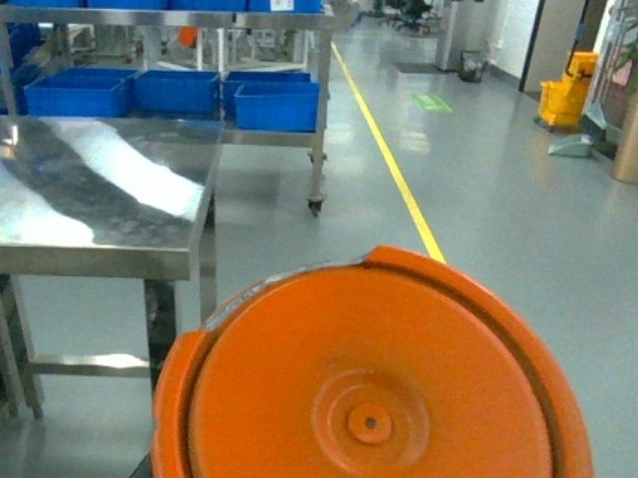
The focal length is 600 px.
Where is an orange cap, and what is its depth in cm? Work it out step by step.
Location: (374, 463)
Edges: (154, 453), (589, 453)
Span in pixels = 589 - 154 = 435 px
Real span ≈ 4.8 cm
Depth = focal length * real span / span in pixels = 600 * 4.8 / 435 = 6.6 cm
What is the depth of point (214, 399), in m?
0.068
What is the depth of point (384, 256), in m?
0.075
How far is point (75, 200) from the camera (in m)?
0.808
